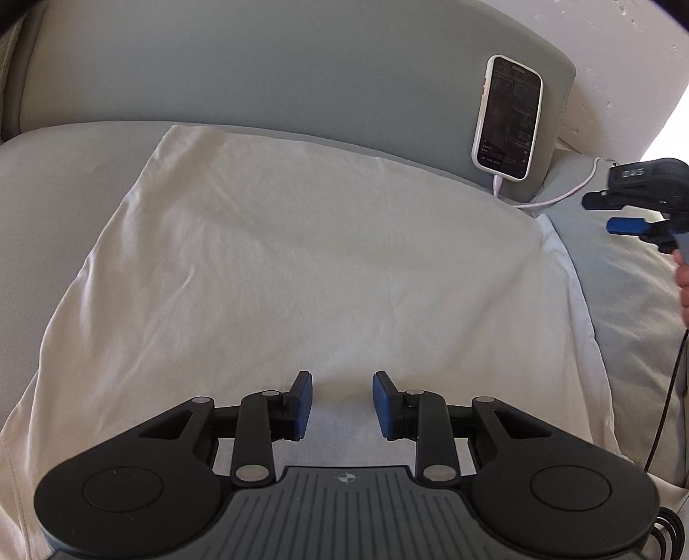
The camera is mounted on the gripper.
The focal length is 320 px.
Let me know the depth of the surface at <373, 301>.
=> 7.7 in
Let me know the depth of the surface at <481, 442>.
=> 3.1 in
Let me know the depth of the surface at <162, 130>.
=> 10.3 in
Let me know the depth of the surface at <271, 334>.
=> 6.6 in
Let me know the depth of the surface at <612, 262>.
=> 10.3 in
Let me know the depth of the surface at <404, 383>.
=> 6.6 in
